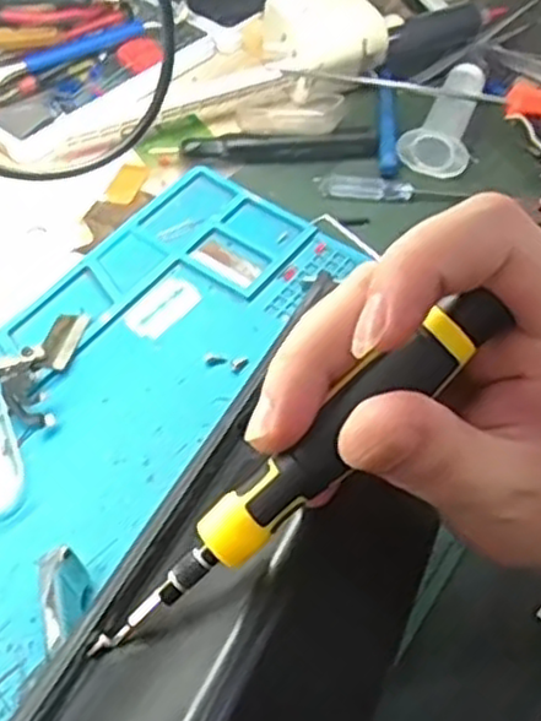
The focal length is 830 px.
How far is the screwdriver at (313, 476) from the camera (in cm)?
21.2
